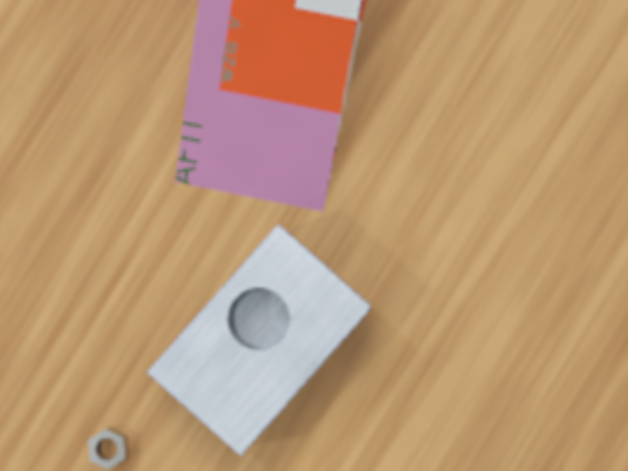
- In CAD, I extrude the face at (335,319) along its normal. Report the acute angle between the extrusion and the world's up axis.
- 1 degree.
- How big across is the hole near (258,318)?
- 0.9 inches.
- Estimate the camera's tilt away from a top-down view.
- 6 degrees.
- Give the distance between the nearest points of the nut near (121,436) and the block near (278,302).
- 1.1 inches.
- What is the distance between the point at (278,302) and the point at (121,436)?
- 3.0 inches.
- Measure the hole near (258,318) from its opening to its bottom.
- 0.7 inches.
